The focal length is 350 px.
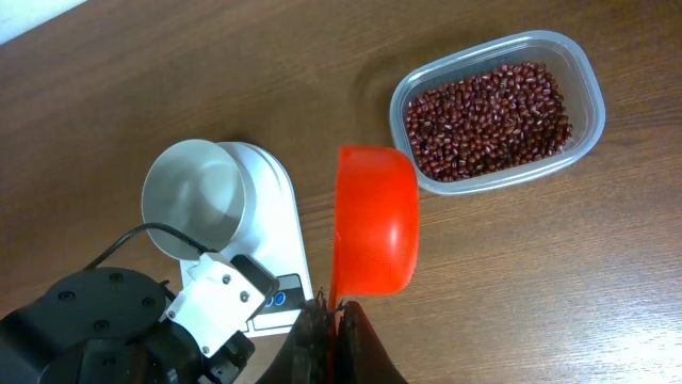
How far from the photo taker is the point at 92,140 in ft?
1.612

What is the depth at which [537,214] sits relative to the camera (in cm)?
33.5

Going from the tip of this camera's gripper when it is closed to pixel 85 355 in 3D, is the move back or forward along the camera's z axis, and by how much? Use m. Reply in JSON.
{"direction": "forward", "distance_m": 0.071}

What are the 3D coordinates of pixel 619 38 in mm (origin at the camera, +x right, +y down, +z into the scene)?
(274, -148, 333)

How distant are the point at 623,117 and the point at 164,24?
0.560 metres

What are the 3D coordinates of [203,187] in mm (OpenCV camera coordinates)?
(-151, -4, 386)

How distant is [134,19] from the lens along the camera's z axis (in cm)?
49.2

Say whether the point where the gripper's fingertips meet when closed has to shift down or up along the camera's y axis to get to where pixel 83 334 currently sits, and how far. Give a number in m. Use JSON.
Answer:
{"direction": "down", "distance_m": 0.037}

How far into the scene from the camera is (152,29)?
1.582ft

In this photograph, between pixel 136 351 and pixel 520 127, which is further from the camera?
pixel 520 127

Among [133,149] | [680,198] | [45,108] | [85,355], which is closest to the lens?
[85,355]

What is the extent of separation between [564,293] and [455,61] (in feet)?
0.783

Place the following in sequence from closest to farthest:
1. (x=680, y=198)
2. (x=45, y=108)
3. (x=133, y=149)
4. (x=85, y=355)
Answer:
(x=85, y=355), (x=680, y=198), (x=133, y=149), (x=45, y=108)

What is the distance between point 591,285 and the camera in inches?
12.55

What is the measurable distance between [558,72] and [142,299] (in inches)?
14.14

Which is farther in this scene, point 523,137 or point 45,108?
point 45,108

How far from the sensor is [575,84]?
0.922 ft

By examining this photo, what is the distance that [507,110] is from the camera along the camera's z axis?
31.2 centimetres

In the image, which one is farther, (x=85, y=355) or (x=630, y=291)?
(x=630, y=291)

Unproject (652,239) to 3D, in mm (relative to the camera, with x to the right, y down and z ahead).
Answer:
(285, 44, 310)

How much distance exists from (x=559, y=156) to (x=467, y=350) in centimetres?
20.3

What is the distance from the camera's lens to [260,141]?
0.421m

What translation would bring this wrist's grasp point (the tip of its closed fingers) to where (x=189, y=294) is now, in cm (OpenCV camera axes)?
(-11.5, 4.5, 17.2)

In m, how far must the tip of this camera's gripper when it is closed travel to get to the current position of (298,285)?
0.286

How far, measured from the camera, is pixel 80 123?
50.1cm

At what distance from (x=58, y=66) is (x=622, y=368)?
796 millimetres

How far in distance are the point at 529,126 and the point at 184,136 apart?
1.306 ft
